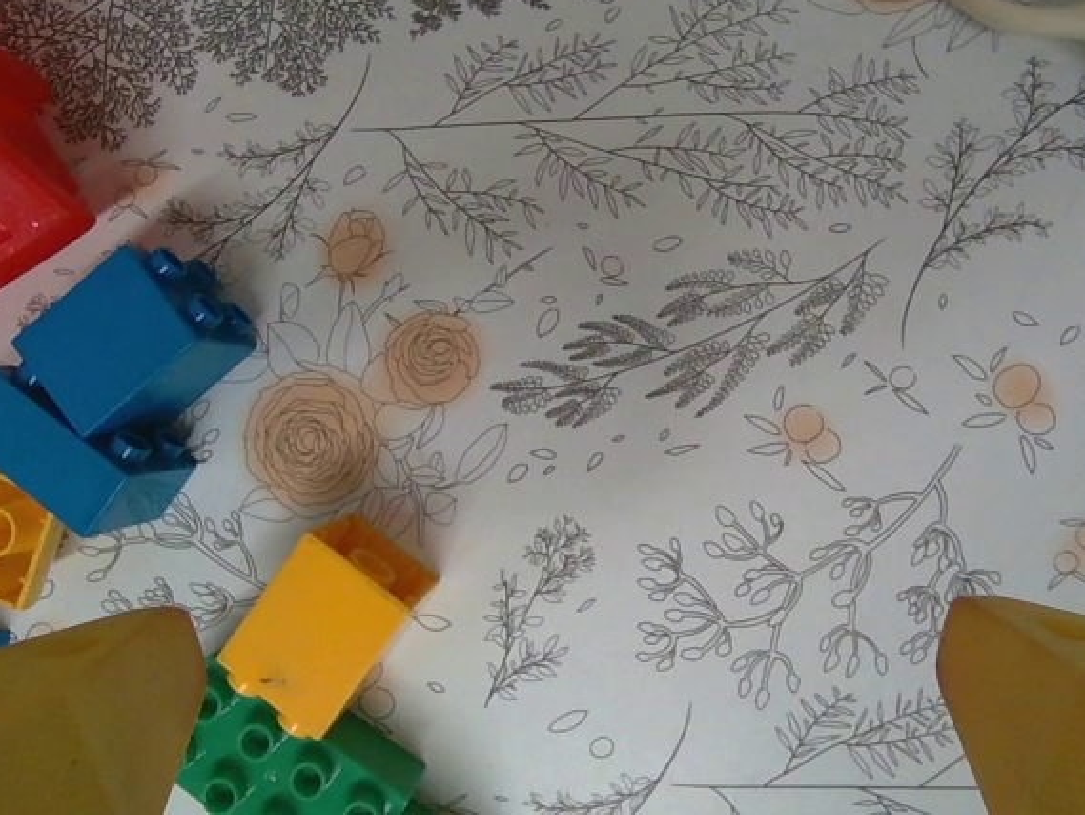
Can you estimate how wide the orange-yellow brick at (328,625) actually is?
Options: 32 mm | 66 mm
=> 32 mm
